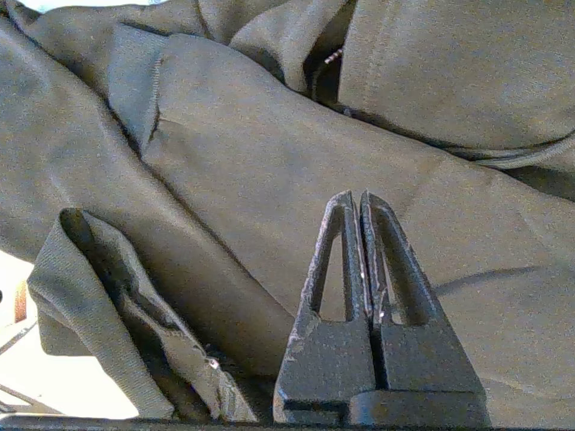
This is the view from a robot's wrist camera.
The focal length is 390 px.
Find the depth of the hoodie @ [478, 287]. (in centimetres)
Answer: 22.7 centimetres
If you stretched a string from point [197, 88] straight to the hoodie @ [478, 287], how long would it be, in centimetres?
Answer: 22.6 centimetres
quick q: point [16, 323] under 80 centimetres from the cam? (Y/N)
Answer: N
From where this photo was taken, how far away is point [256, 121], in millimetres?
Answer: 261 millimetres
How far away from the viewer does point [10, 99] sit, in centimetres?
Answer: 36.1 centimetres
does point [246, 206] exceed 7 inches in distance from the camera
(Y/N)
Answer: Y
